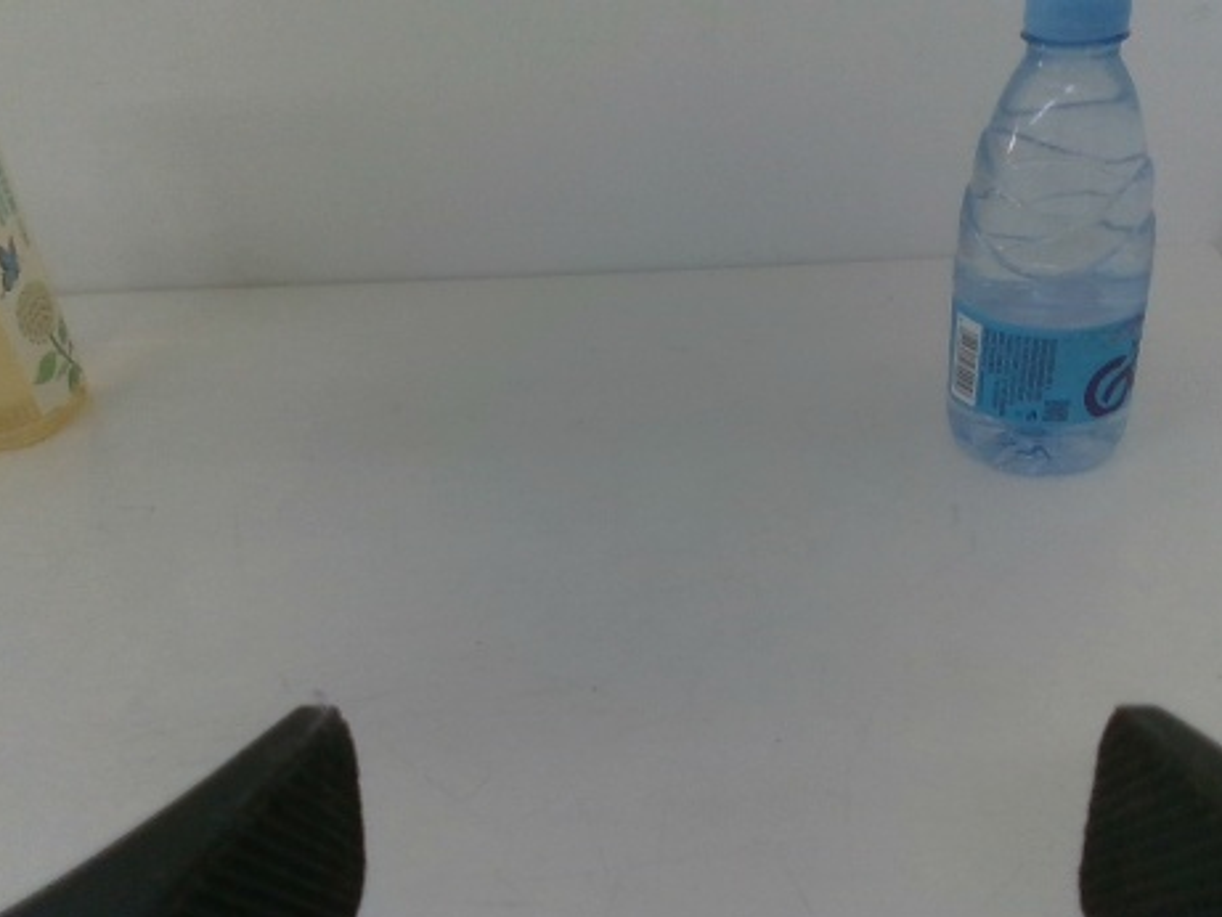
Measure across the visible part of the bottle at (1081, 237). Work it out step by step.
Physical span: about 6.2 cm
Endpoints: (960, 227), (1151, 243)
Span in pixels = sqrt((1151 - 960)^2 + (243 - 227)^2) = 192 px
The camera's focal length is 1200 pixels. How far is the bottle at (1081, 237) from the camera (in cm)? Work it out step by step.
Distance from the camera = focal length * physical span / span in pixels = 1200 * 6.2 / 192 = 38.8 cm
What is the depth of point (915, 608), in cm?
37.9
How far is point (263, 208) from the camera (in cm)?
63.3
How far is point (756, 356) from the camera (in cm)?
53.9
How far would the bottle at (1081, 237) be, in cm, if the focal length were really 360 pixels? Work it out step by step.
Distance from the camera = focal length * physical span / span in pixels = 360 * 6.2 / 192 = 11.6 cm
